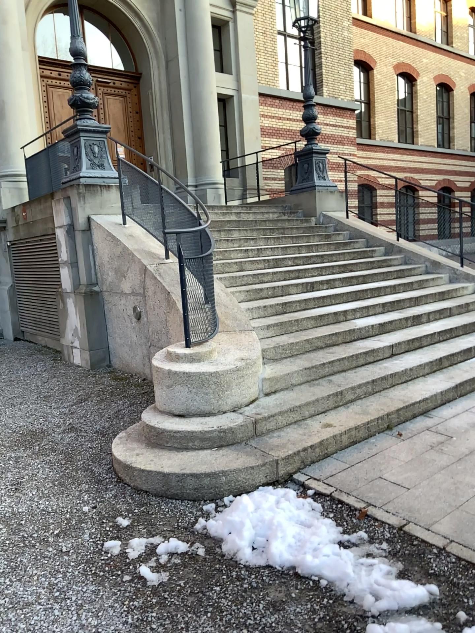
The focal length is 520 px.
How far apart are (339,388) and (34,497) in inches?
95.5

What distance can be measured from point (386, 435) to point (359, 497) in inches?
37.1

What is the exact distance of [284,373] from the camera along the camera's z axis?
4355mm

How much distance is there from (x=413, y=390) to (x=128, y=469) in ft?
8.29

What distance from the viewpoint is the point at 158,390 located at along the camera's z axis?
3.77 meters

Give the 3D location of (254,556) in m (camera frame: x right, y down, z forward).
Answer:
(0.09, 1.21, 2.56)

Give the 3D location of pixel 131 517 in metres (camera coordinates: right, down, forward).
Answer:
(-0.61, 1.19, 3.01)

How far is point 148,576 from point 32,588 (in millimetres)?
537

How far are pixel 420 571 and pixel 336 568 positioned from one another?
39 cm

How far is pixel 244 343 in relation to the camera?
167 inches

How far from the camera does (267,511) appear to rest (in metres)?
2.88

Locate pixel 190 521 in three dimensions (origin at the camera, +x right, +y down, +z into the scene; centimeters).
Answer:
(-26, 118, 292)

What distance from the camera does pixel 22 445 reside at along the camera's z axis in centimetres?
404

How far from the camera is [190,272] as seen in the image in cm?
432

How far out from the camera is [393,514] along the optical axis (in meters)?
2.90

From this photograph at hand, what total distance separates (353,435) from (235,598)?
5.98ft

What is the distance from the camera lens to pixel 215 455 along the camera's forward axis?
3.37 meters

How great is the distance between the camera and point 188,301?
14.8ft
